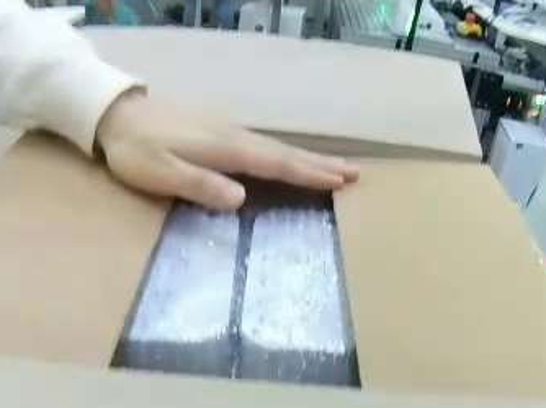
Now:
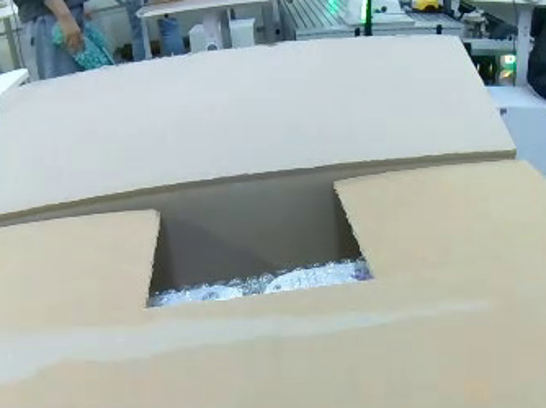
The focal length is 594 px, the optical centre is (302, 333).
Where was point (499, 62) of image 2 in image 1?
[530, 101]
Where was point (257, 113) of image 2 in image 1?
[279, 85]
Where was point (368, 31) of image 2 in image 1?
[409, 44]
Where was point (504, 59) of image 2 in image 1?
[535, 99]
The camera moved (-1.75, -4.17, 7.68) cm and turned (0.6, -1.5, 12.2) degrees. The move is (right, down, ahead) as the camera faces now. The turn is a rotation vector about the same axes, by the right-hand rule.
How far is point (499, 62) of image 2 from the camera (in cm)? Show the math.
Match in image 1: (530, 101)
Lens distortion: too large to triangulate
Estimated depth ≈ 218.1 cm
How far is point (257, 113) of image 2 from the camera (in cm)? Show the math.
Match in image 1: (279, 85)
Lens distortion: too large to triangulate
Estimated depth ≈ 35.6 cm
